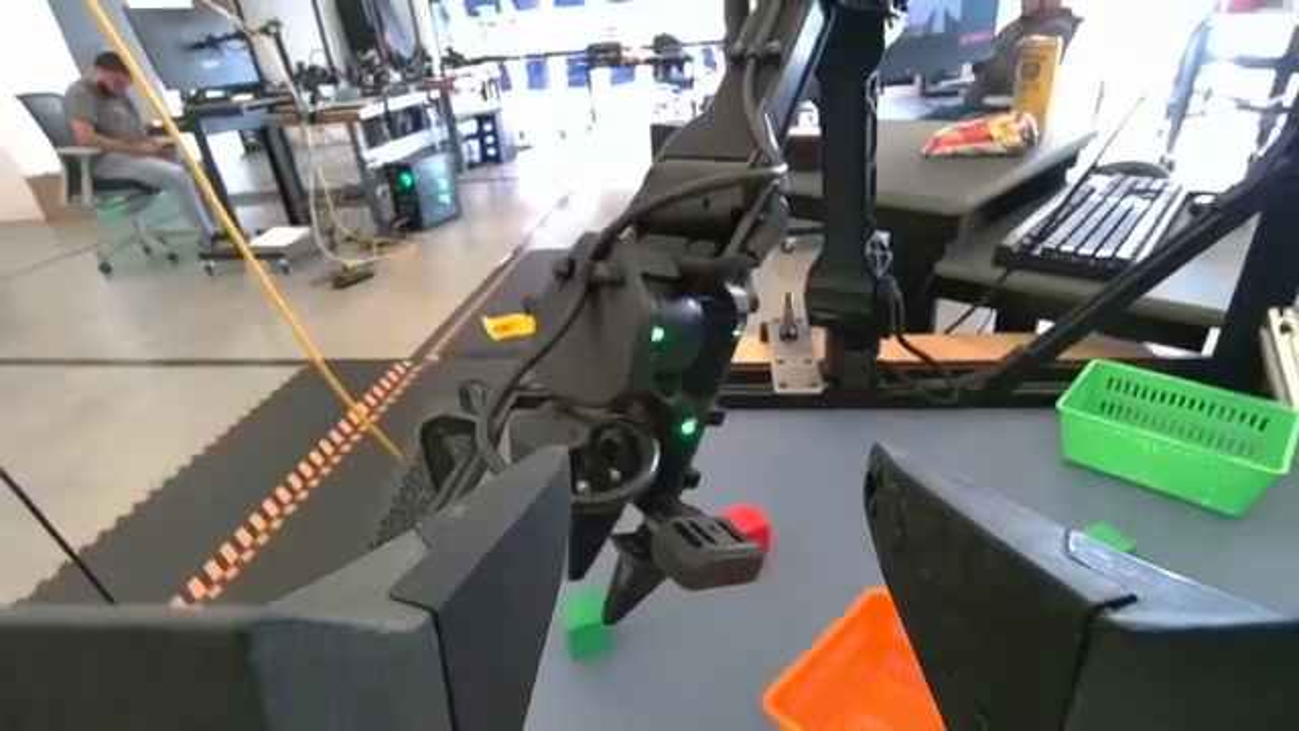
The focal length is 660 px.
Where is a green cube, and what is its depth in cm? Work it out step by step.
Position in the image: (589, 632)
Endpoints: (579, 589), (594, 657)
Span in pixels = sqrt((594 - 579)**2 + (657 - 589)**2) = 70 px
Actual span ~ 4.4 cm
Distance = focal length * actual span / span in pixels = 660 * 4.4 / 70 = 41.5 cm
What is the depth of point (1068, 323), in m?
0.631
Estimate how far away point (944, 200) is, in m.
0.859
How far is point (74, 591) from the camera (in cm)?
168.1
